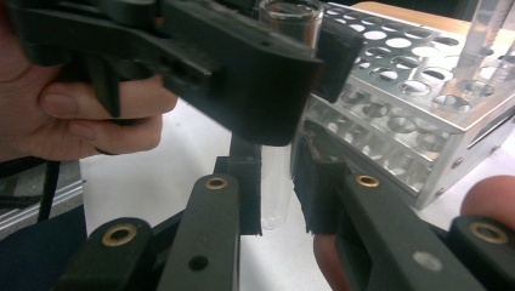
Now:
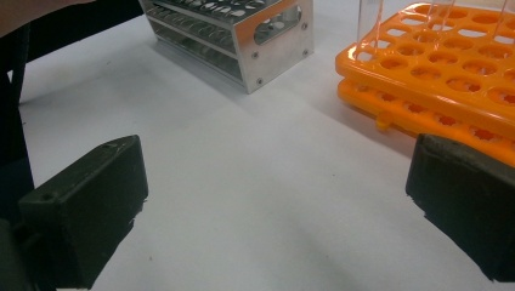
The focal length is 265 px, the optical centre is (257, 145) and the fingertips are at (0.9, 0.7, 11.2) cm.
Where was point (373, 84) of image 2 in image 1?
out of view
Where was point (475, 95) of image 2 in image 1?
out of view
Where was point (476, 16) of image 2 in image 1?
out of view
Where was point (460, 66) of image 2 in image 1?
out of view
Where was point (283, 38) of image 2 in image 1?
[491, 136]
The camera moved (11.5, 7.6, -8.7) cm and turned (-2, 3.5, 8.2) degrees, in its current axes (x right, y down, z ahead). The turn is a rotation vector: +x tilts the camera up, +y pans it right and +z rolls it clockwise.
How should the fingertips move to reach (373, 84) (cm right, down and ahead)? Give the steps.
In image 1: out of view, so can't triangulate
Estimated depth ≈ 19.2 cm
Right of the camera = (x - centre x) * depth / focal length = (373 - 257) * 19.2 / 265 = 8.4 cm
Down from the camera = (y - centre y) * depth / focal length = (84 - 145) * 19.2 / 265 = -4.4 cm
From the fingertips = (right, down, depth) - fingertips = (8.4, -4.4, 19.2) - (0.9, 0.7, 11.2) = (7.5, -5.1, 8.0) cm
Between the fingers? no
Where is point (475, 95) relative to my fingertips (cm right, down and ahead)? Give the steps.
In image 1: out of view, so can't triangulate
Estimated depth ≈ 15.3 cm
Right of the camera ≈ 12.8 cm
Down from the camera ≈ -2.9 cm
From the fingertips = (right, down, depth) - fingertips = (12.8, -2.9, 15.3) - (0.9, 0.7, 11.2) = (11.9, -3.6, 4.1) cm
Between the fingers? no
